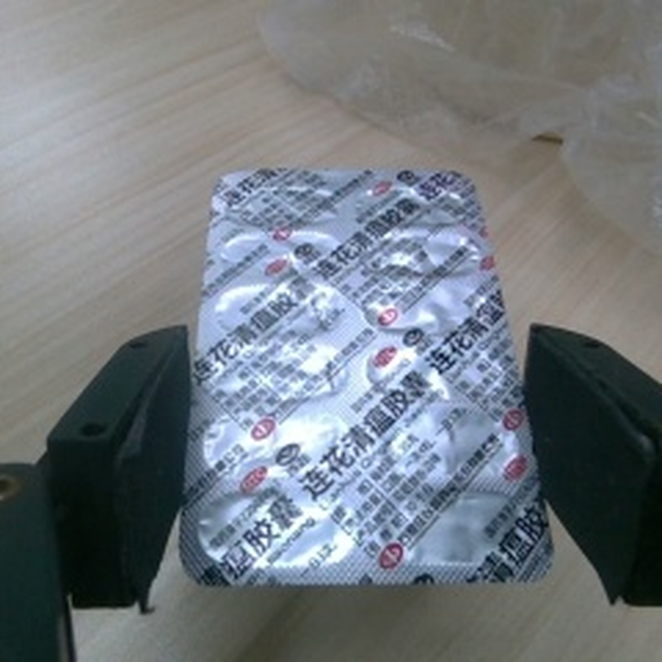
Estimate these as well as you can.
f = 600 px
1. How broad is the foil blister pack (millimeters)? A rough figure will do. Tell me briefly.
A grasp on the foil blister pack requires a jaw opening of about 52 millimeters.
